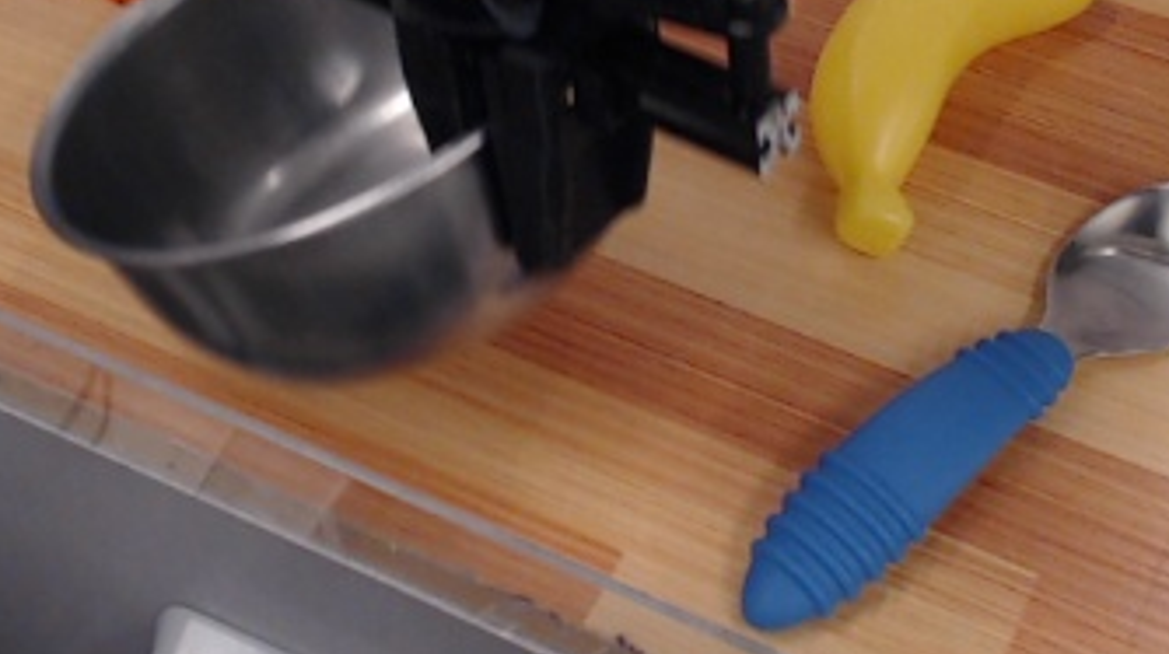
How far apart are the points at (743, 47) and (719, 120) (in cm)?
1.4
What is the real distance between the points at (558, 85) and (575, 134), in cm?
1.0
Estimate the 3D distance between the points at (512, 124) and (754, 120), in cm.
4.5
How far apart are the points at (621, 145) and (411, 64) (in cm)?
3.8
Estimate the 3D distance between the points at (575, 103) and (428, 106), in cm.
3.5
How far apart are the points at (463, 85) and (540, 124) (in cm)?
2.1
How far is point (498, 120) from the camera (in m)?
0.36
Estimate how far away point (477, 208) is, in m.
0.36
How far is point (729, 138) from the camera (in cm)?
32.0
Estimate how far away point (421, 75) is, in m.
0.35
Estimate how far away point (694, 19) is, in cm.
30.8
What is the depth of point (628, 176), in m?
0.36
